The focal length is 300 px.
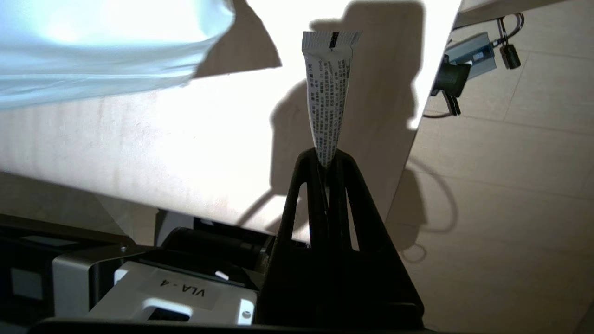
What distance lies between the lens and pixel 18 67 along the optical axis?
0.736 ft

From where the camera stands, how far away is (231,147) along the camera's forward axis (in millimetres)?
211

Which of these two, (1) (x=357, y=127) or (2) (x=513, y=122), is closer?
(1) (x=357, y=127)

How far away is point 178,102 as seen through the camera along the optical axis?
0.208 metres

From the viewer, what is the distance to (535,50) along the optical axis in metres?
0.867

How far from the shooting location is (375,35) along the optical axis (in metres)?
0.177

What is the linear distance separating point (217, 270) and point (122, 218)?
1033 millimetres

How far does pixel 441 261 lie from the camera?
3.696 feet

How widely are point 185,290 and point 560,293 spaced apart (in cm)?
132.8

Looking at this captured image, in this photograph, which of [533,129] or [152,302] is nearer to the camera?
[152,302]

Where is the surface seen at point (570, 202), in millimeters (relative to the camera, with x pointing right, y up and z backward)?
(893, -114, -982)

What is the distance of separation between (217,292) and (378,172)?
31.5cm

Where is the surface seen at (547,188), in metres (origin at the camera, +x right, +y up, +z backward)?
(0.820, -0.068, -0.981)

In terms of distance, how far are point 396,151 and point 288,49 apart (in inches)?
3.79

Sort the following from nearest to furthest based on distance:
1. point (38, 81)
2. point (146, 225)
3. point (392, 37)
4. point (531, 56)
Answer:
1. point (392, 37)
2. point (38, 81)
3. point (531, 56)
4. point (146, 225)

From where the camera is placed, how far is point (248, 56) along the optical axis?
189 millimetres

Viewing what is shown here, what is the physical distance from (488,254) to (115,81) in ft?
4.116

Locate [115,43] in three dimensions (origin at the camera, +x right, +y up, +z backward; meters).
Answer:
(-0.127, 0.085, -0.204)

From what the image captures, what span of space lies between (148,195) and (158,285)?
0.763 ft

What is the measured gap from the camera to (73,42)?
210mm

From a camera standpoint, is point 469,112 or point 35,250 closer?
point 35,250

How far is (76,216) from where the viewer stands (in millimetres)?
1284

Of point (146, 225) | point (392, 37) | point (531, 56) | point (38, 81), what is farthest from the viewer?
point (146, 225)
